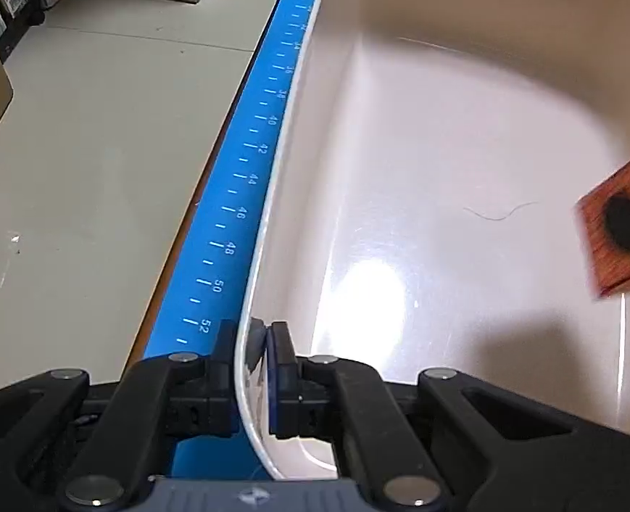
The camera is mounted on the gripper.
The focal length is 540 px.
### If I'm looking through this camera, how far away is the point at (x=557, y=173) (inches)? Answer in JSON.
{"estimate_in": 11.4}

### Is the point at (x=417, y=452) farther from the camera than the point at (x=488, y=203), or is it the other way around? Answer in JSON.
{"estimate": "point at (x=488, y=203)"}

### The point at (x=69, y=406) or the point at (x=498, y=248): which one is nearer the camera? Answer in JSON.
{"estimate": "point at (x=69, y=406)"}

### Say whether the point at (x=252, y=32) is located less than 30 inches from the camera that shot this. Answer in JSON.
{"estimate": false}

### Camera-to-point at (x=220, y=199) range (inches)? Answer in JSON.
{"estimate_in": 10.3}

